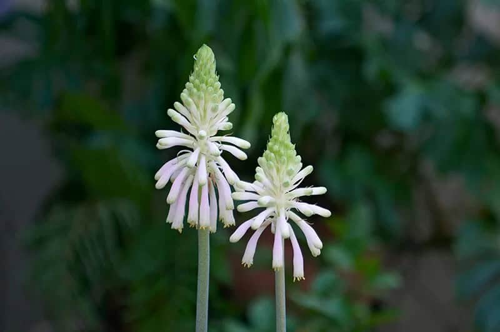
Query: Need the green flower bud cluster located at (279, 154)'s length.
Result: Roughly 40 millimeters
Query: Exceeds 50 millimeters in width: the green flower bud cluster located at (279, 154)? Reply YES or NO.
Result: NO
Query: If I'm looking through this camera, how far away is the green flower bud cluster located at (279, 154)?
Result: Roughly 522 millimeters
